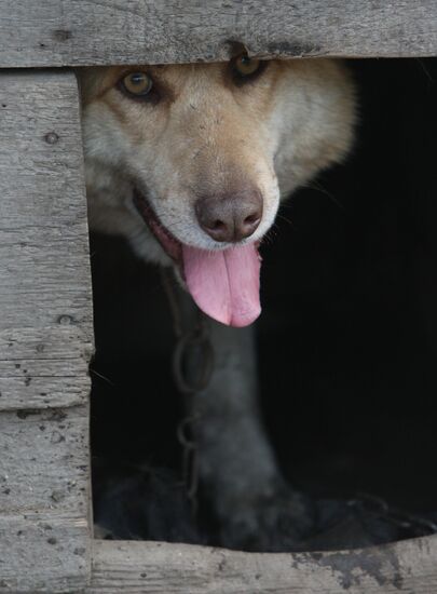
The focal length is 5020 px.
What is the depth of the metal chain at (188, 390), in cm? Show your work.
Edge pixels: (169, 270), (194, 515)
Actual size ≈ 16.5 cm
Size in the image = sqrt((194 - 169)^2 + (515 - 270)^2) = 246 px
Distance from the camera = focal length * actual size / size in the image = 5020 * 16.5 / 246 = 336.7 cm
